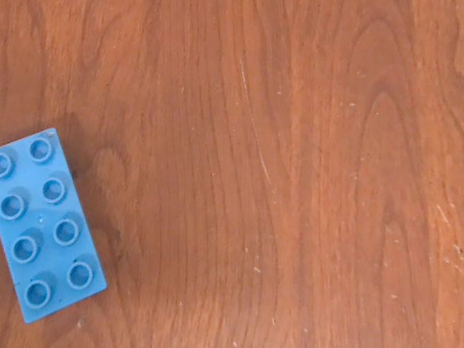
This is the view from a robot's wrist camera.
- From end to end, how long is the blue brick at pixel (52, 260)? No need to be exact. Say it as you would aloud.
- six centimetres
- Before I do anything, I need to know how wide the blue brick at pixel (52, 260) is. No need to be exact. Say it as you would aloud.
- three centimetres
